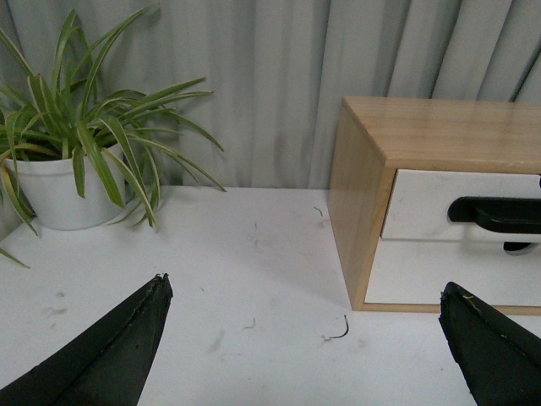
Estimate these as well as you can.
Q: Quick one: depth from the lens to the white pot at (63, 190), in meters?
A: Approx. 0.487 meters
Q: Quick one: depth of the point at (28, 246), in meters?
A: Approx. 0.507 meters
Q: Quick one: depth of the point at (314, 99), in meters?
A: Approx. 0.595 meters
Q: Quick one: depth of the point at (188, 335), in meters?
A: Approx. 0.386 meters
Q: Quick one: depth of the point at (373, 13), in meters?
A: Approx. 0.505 meters
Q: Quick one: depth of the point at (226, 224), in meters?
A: Approx. 0.585 meters
